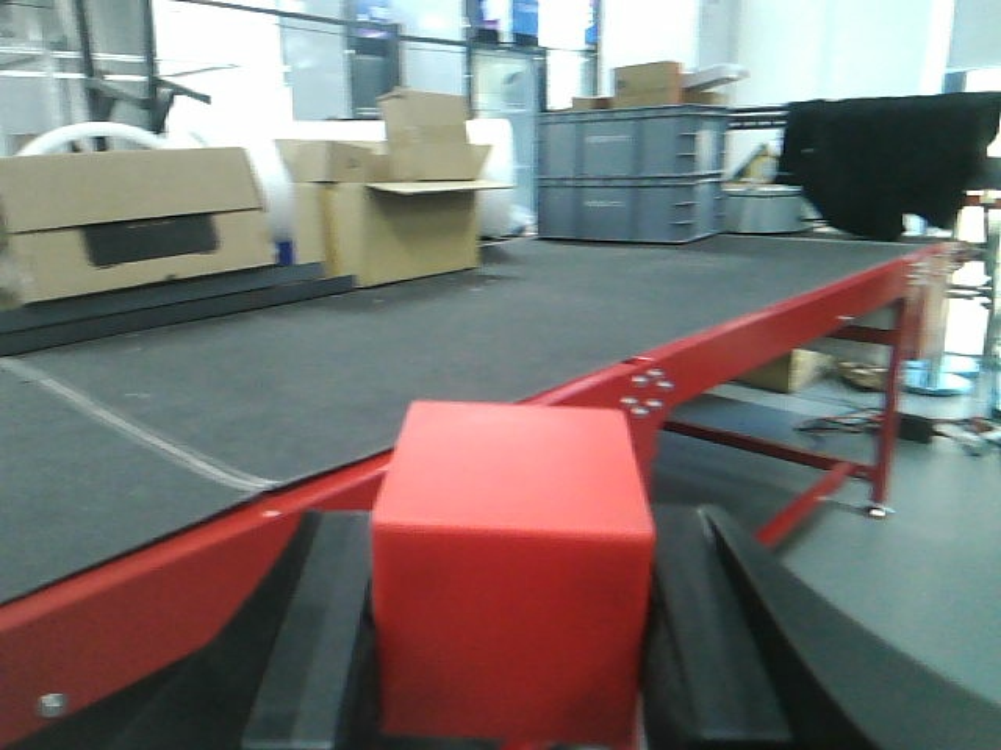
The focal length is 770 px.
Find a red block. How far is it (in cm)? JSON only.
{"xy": [512, 527], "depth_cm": 9.3}
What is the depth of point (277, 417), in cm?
93.5
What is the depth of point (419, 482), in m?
0.10
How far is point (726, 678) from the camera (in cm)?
8.7
